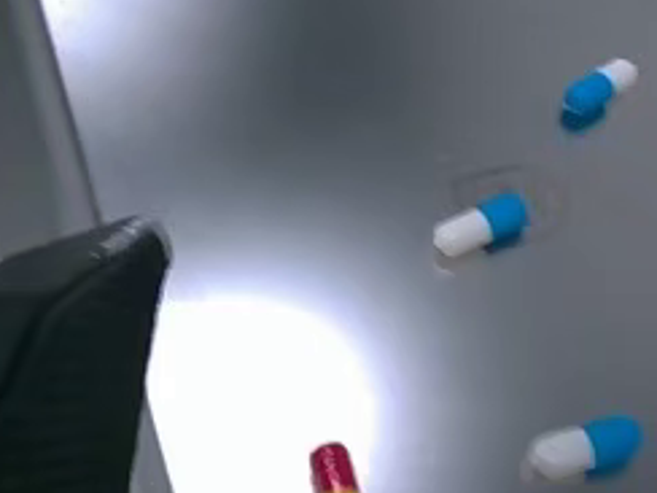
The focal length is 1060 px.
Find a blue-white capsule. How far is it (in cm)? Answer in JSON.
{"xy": [591, 451], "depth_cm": 19.7}
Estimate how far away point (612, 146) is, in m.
0.244
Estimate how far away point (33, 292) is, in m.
0.075
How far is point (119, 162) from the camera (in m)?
0.227
